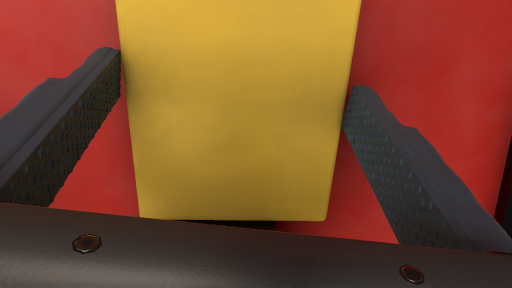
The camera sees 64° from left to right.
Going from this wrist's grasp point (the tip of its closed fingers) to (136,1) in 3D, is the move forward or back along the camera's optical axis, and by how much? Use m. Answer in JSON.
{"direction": "back", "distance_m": 0.026}

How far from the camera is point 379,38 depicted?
227 mm

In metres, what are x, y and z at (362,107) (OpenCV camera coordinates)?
(0.049, -0.017, 0.190)

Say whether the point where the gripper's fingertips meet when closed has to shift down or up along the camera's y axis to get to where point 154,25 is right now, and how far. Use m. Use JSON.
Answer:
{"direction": "up", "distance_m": 0.026}

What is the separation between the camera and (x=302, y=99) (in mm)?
206

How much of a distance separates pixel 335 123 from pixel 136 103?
0.10 meters

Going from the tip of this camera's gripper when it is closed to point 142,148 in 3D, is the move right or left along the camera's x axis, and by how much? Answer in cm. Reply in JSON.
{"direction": "left", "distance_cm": 5.0}

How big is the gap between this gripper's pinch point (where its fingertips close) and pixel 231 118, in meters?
0.01

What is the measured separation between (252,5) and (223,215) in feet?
0.39

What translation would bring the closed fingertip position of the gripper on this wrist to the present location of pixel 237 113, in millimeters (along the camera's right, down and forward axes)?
(0, 12, 2)

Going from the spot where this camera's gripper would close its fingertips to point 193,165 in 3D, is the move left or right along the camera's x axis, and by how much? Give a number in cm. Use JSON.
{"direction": "left", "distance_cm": 2.4}

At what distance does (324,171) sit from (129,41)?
0.12m

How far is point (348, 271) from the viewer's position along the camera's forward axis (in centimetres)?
7.5

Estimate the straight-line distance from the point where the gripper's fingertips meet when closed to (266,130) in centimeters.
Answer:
2.6

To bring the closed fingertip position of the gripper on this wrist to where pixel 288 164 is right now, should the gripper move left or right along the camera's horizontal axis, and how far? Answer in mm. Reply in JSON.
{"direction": "right", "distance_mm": 27}

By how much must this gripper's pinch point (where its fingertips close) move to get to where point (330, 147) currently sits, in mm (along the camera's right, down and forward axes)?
(49, 29, 14)

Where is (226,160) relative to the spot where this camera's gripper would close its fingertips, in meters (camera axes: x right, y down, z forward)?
(-0.007, 0.036, 0.015)

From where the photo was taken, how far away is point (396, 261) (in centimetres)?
7.9

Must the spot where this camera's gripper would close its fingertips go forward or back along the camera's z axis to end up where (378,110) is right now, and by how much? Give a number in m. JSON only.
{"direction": "back", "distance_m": 0.026}

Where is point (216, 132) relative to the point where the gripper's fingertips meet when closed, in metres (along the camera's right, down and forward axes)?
(-0.011, 0.021, 0.007)
